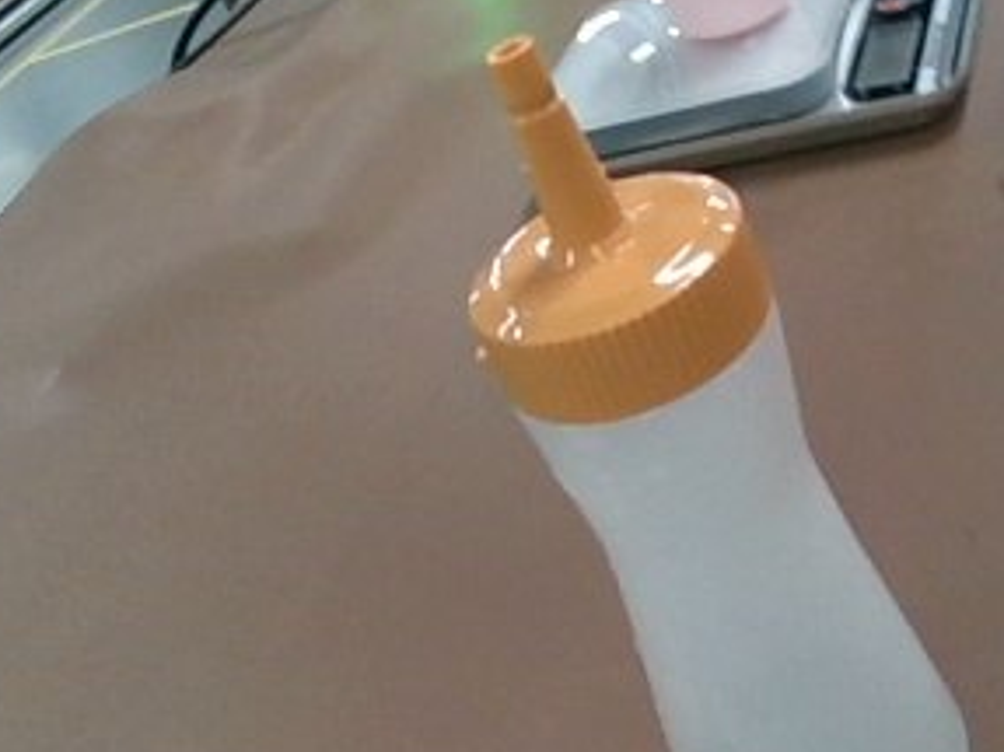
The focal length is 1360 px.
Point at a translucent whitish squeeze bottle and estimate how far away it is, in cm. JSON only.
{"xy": [627, 327], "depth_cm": 22.7}
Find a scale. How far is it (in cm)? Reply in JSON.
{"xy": [869, 54], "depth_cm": 58.2}
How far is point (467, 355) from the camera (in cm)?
55.8
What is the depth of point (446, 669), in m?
0.416
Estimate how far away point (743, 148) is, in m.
0.581
